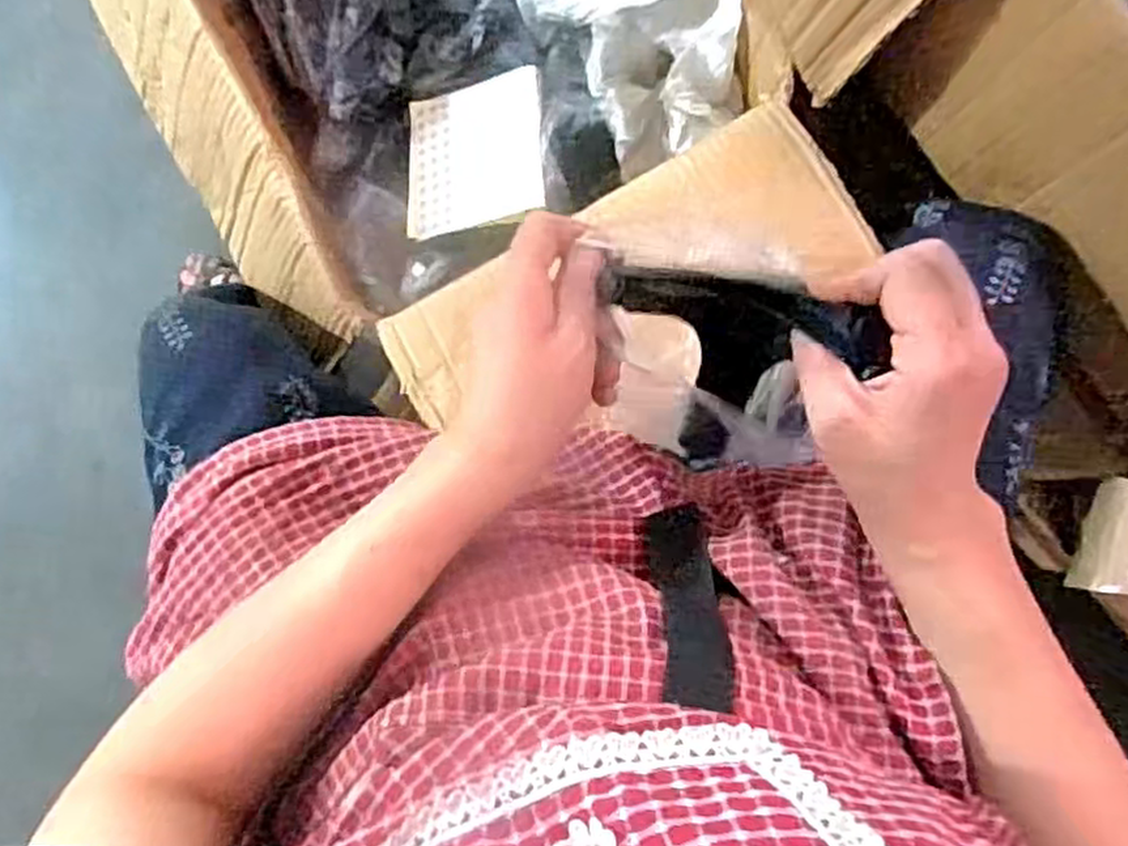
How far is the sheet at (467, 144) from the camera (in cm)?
70.2
